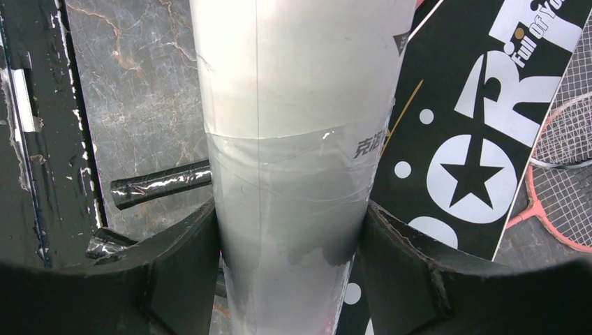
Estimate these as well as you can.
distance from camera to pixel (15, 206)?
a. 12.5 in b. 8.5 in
a.
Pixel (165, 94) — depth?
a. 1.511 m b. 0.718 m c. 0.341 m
c.
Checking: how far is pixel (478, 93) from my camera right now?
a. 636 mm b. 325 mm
b.
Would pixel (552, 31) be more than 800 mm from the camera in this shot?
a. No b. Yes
a.
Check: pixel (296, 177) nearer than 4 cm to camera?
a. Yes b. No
b.
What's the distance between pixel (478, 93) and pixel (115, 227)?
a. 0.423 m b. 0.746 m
a.
